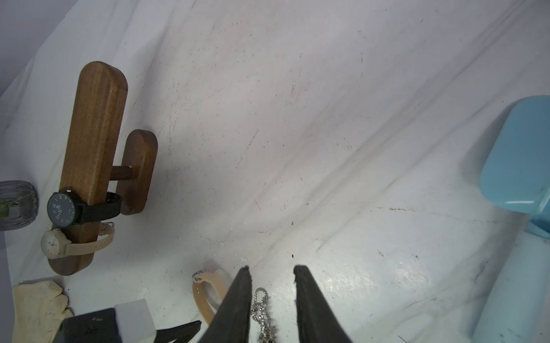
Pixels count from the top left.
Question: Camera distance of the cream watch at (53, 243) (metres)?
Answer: 0.233m

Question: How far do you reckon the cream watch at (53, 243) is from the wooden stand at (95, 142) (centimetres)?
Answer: 12.6cm

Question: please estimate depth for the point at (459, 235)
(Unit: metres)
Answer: 0.168m

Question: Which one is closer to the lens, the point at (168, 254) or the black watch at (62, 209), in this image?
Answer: the black watch at (62, 209)

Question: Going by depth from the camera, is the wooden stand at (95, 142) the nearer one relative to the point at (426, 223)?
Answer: no

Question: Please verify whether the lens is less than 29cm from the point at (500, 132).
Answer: yes

